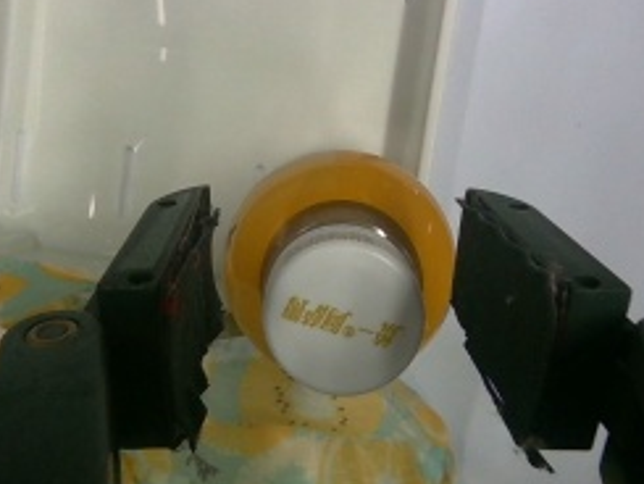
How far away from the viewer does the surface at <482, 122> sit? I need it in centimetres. 26.0 centimeters.
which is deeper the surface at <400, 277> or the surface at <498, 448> The surface at <498, 448>.
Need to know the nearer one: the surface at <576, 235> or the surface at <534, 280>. The surface at <534, 280>.
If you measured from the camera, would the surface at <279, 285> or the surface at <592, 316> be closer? The surface at <592, 316>.
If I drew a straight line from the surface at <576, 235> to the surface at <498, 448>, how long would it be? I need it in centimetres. 10.9 centimeters.
